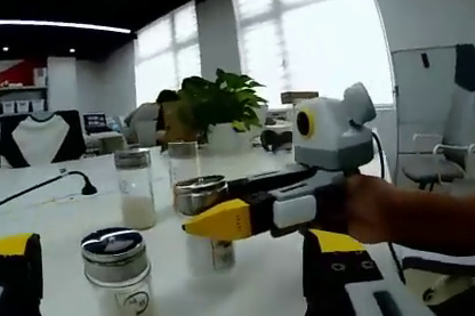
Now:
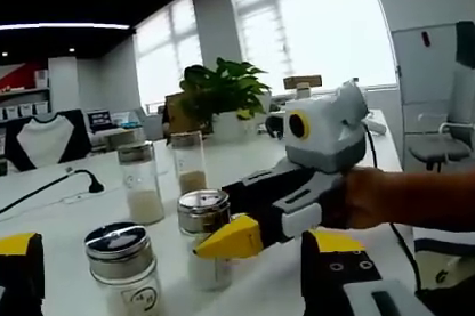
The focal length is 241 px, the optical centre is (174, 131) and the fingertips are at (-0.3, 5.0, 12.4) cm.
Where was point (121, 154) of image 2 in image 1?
[118, 159]
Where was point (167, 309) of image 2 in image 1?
[159, 314]
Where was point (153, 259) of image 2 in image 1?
[147, 264]
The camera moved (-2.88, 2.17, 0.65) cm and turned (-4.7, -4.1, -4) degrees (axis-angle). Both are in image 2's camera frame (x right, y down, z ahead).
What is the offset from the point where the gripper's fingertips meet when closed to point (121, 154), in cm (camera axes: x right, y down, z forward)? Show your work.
Match in image 1: (118, 159)
Lens distortion: too large to triangulate
Depth by eye: about 34.4 cm
Right of the camera: about -7.7 cm
Down from the camera: about 3.4 cm
Offset = (right, down, depth) - fingertips = (-7.7, 3.4, 34.4) - (-0.3, 5.0, 12.4) = (-7.4, -1.6, 22.0) cm
Is that point where the fingertips would close? no
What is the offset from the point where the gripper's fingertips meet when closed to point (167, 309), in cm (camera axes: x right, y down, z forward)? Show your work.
Match in image 1: (159, 314)
Lens distortion: too large to triangulate
Depth by eye: about 16.5 cm
Right of the camera: about -0.6 cm
Down from the camera: about 15.3 cm
Offset = (right, down, depth) - fingertips = (-0.6, 15.3, 16.5) - (-0.3, 5.0, 12.4) = (-0.3, 10.3, 4.1) cm
Is that point where the fingertips would close? no
